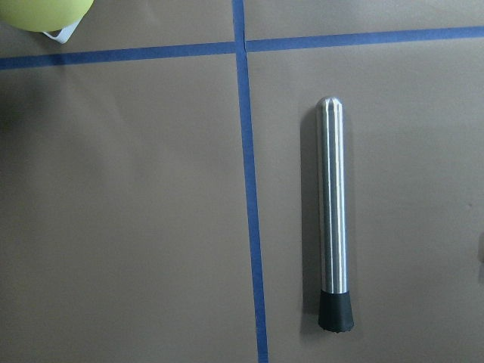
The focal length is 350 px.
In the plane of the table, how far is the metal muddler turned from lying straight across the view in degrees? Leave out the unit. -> 89
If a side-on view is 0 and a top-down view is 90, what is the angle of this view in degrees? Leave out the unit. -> 84
